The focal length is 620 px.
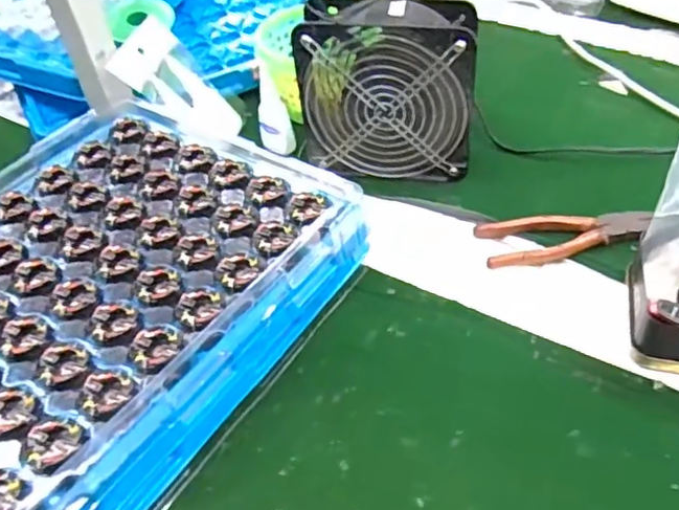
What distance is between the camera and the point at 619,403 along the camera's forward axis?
0.406 m

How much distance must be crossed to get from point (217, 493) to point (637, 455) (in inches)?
10.68

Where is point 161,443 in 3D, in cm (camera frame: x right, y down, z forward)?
(-10.3, 11.1, 37.1)

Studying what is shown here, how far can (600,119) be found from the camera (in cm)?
62.8

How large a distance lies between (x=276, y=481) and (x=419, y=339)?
144 millimetres

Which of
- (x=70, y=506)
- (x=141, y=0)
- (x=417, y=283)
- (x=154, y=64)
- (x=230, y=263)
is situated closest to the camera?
(x=70, y=506)

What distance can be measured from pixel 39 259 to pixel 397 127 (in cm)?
29.7

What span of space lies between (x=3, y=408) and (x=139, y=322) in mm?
88

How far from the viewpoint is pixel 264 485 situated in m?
0.396

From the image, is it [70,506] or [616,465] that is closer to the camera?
[70,506]

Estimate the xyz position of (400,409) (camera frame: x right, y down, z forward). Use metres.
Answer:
(0.043, 0.108, 0.426)

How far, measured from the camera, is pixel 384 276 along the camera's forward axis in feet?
1.669

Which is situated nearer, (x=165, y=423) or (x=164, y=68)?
(x=165, y=423)

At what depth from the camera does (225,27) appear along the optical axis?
0.751 meters

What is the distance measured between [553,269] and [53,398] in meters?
0.370

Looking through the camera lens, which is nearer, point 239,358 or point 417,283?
point 239,358

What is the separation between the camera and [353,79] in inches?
20.80

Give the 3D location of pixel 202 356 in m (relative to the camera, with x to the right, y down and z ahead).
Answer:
(-0.084, 0.064, 0.395)

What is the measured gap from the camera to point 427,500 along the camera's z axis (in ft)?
1.239

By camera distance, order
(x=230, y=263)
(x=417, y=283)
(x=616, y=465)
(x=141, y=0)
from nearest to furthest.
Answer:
(x=616, y=465)
(x=230, y=263)
(x=417, y=283)
(x=141, y=0)

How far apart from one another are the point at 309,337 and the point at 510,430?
0.161 metres

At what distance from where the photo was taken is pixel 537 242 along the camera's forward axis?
527 mm

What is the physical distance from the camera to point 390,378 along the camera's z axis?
443mm
